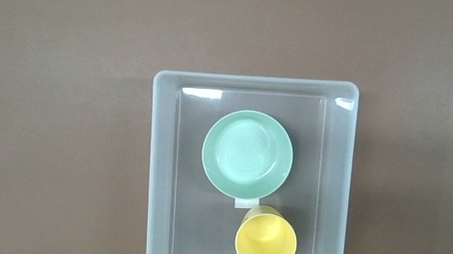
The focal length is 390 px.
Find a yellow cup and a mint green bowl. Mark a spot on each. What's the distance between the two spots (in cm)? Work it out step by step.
Yellow cup: at (266, 239), depth ≈ 53.4 cm
Mint green bowl: at (246, 151), depth ≈ 56.3 cm
Offset in the image plane ≈ 12.3 cm
Depth offset = 56.3 - 53.4 = 2.9 cm
Distance = sqrt(offset in the image plane^2 + depth offset^2) = sqrt(12.3^2 + 2.9^2) = 12.6 cm
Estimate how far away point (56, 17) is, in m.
0.56
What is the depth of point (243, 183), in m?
0.56
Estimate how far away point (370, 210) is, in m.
0.57
